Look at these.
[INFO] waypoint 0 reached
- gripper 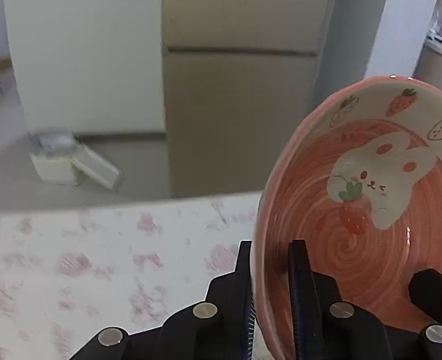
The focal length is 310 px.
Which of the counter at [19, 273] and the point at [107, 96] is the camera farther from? The point at [107, 96]
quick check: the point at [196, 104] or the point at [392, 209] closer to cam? The point at [392, 209]
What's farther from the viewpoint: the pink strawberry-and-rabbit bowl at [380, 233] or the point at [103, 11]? The point at [103, 11]
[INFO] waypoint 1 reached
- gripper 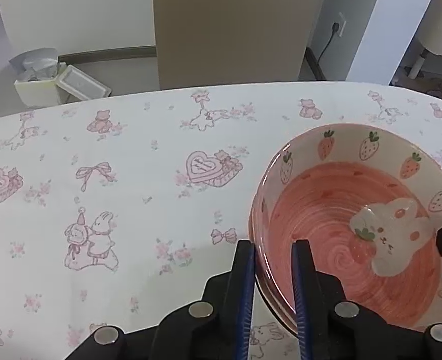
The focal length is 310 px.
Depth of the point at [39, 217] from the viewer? Roughly 9 inches
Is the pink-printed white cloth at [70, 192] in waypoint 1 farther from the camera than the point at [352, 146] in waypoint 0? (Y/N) Y
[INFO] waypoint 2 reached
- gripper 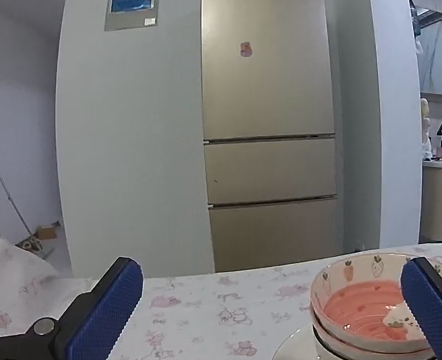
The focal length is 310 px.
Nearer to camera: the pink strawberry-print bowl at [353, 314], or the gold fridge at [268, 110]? The pink strawberry-print bowl
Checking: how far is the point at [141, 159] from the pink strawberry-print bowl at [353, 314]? Roughly 62 inches
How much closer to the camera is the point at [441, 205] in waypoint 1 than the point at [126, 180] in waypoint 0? 54 inches
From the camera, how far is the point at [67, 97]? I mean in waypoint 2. Roughly 65 inches
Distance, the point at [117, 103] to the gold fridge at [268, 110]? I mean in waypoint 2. Roughly 37 inches
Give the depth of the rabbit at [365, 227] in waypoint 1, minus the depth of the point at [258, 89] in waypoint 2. -38 inches
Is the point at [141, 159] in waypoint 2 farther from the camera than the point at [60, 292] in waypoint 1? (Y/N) Y
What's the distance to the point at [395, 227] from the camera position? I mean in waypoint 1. Roughly 7 inches
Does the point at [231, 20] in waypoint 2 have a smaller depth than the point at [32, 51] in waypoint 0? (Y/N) Y
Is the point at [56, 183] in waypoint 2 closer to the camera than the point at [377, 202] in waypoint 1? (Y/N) N
